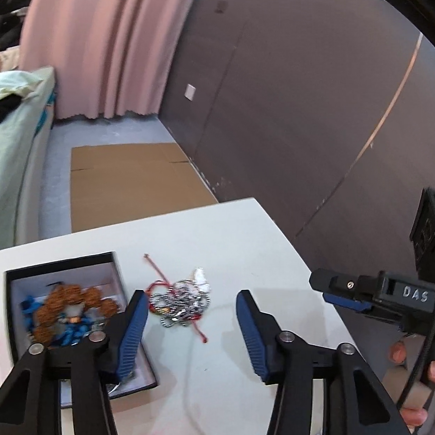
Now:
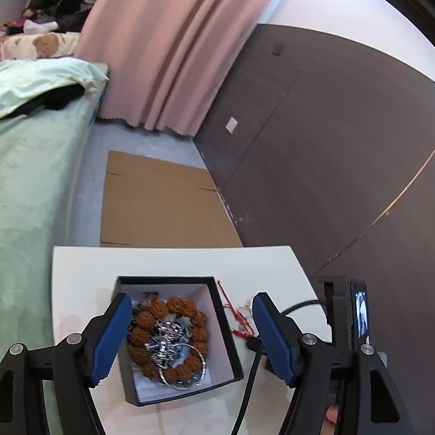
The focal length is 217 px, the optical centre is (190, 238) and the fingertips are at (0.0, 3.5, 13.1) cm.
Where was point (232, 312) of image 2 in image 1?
[168, 289]
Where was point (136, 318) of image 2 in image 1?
[36, 314]
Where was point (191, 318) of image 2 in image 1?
[99, 308]
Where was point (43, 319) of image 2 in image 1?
out of view
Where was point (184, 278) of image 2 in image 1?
[77, 259]
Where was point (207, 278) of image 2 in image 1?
[105, 255]
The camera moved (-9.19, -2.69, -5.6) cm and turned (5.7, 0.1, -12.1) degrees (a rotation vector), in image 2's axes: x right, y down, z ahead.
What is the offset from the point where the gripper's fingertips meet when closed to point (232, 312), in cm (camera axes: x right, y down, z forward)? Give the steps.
Same point in image 1: (168, 289)
Lens distortion: small
Corrected for the turn = (168, 289) rotated by (-5.7, -0.1, 12.1) degrees = (154, 306)
Shift in x = 154 - 232 = -78 px
Pixels from centre = 154 - 190 = -36 px
Depth = (focal length * move right - pixels from centre * move ahead) / shift = (217 * (-9.19) - (-36) * (-5.6)) / (-78) = (-1994.23 - 201.6) / (-78) = -2195.83 / (-78) = 28.2 cm
Right of the camera: about 5.7 cm
Down from the camera: about 10.1 cm
From the fingertips = (right, down, depth) - fingertips = (5.7, 10.1, 28.2) - (0.0, 3.5, 13.1) = (5.7, 6.6, 15.1) cm
Between the fingers? no
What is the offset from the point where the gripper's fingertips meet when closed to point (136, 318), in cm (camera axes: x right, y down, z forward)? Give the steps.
Same point in image 1: (36, 314)
Lens distortion: too large to triangulate
Depth: about 19.2 cm
Right of the camera: about -5.1 cm
Down from the camera: about 7.6 cm
From the fingertips = (right, down, depth) - fingertips = (-5.1, 7.6, 19.2) - (0.0, 3.5, 13.1) = (-5.1, 4.1, 6.1) cm
Between the fingers? no
